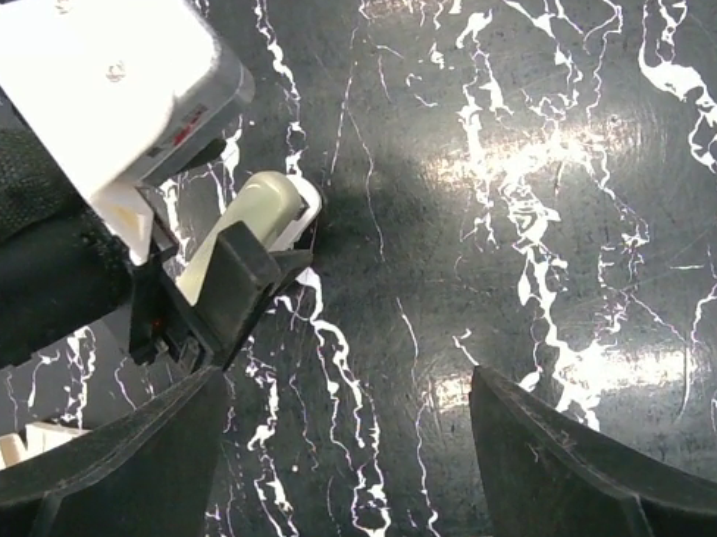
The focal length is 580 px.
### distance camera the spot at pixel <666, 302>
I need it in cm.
29.8 cm

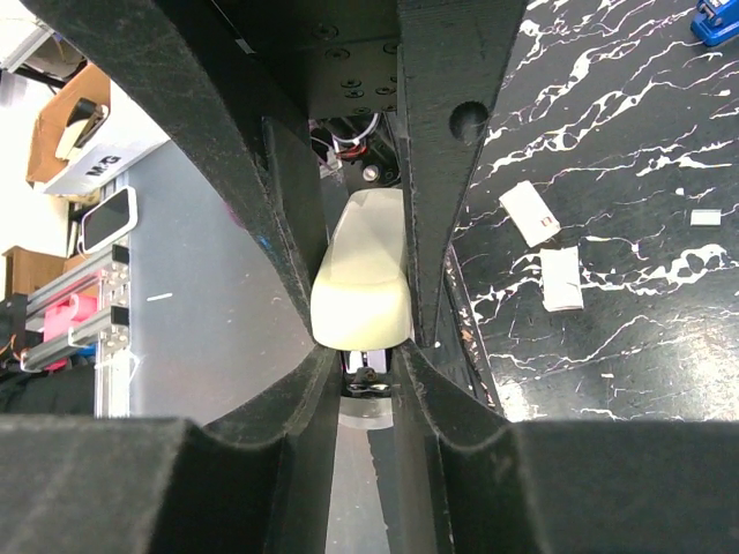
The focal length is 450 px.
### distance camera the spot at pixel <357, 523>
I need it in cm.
44.1 cm

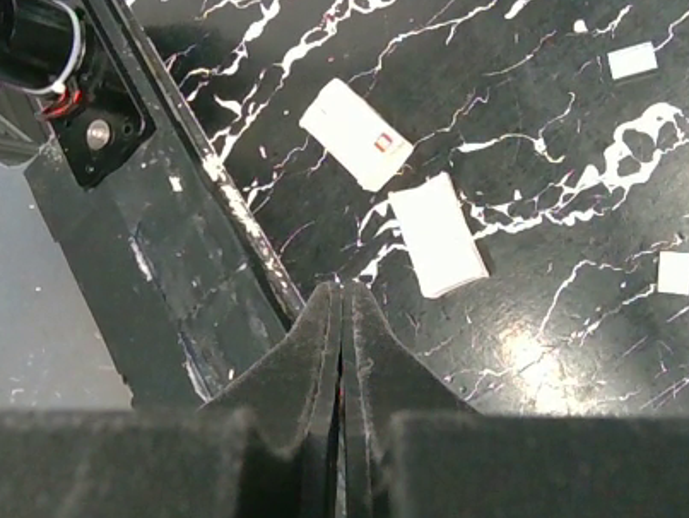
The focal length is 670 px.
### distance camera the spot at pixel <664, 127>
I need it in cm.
28.6 cm

